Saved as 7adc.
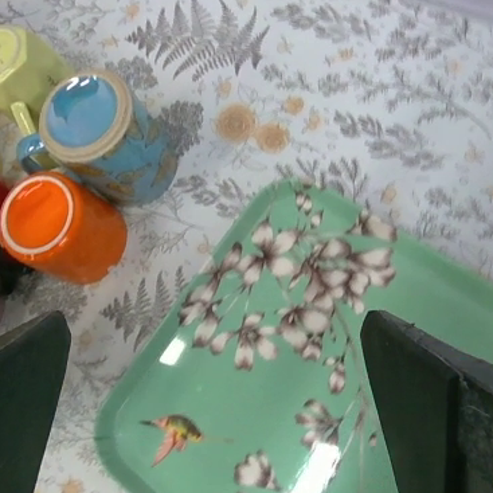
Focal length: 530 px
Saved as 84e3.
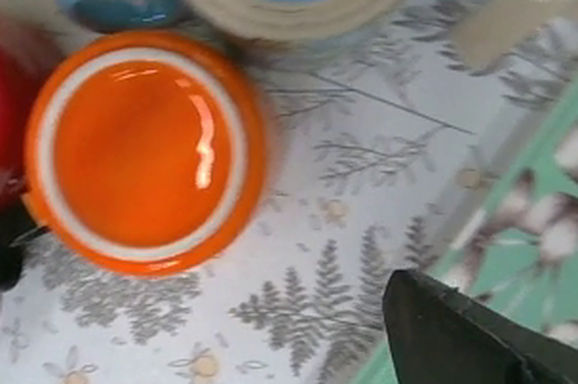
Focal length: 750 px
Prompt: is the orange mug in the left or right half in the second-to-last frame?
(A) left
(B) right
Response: (A)

